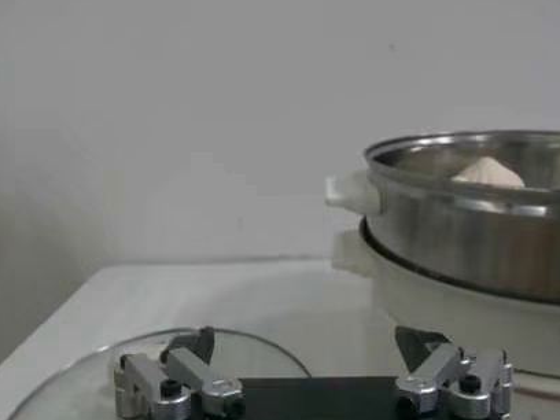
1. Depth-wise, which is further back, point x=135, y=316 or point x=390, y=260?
point x=135, y=316
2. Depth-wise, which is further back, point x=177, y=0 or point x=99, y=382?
point x=177, y=0
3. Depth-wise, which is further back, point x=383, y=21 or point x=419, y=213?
point x=383, y=21
